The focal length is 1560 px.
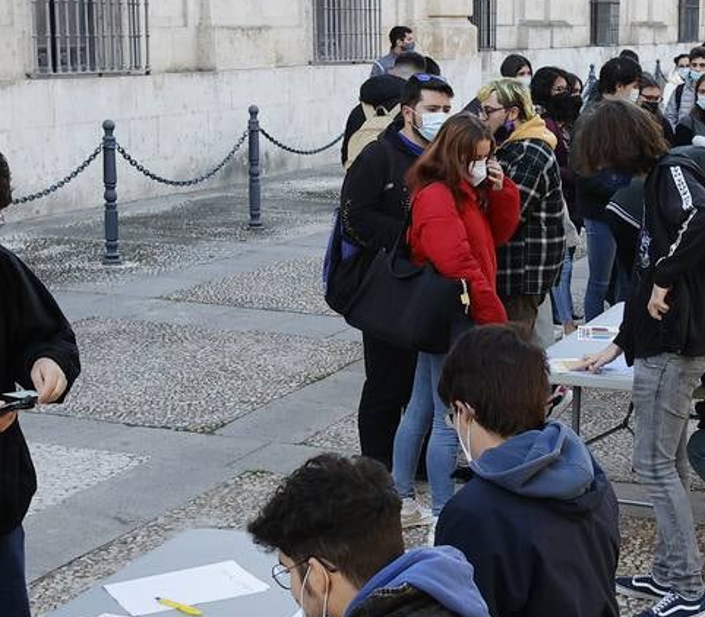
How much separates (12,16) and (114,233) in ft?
9.37

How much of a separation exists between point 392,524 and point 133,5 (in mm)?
13055

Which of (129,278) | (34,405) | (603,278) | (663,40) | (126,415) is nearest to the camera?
(34,405)

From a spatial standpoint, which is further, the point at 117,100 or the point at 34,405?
the point at 117,100

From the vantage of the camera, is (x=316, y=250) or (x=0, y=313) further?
(x=316, y=250)

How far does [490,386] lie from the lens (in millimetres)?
3504

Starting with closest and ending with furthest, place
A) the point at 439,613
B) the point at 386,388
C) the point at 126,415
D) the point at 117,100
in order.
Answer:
1. the point at 439,613
2. the point at 386,388
3. the point at 126,415
4. the point at 117,100

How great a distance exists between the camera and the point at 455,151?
574cm

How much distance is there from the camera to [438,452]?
19.7 feet

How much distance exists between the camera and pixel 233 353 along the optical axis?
9024 mm

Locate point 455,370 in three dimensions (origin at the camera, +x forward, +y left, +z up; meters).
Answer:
(3.59, -0.24, -0.14)

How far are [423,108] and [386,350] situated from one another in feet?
3.33

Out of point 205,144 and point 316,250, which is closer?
point 316,250

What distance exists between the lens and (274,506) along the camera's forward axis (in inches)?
108

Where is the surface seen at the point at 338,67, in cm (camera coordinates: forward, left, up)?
(1870, 17, 289)

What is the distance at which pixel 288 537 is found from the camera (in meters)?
2.73

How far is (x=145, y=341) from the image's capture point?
9258 mm

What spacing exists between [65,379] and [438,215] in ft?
6.97

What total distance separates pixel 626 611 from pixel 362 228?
181cm

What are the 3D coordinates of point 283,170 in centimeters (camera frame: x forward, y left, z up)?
(1823, 81, 162)

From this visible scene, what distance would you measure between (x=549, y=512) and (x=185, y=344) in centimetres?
602

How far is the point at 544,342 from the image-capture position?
24.0 feet

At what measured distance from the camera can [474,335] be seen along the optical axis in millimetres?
3636
